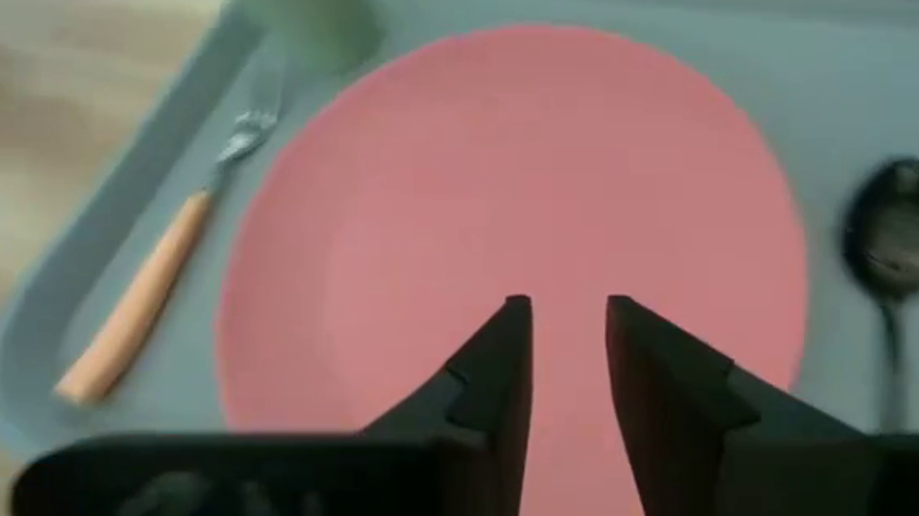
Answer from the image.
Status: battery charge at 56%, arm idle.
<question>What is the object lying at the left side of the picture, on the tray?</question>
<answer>It is a fork with a wooden-looking handle.</answer>
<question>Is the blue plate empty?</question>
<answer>The plate is pink, not blue, and it's empty.</answer>
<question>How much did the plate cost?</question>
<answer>I can't tell that from the photo.</answer>
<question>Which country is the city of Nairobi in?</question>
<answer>Kenya</answer>
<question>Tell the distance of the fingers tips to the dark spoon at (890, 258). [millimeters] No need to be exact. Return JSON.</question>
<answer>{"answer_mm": 147}</answer>
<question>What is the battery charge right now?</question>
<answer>56%</answer>
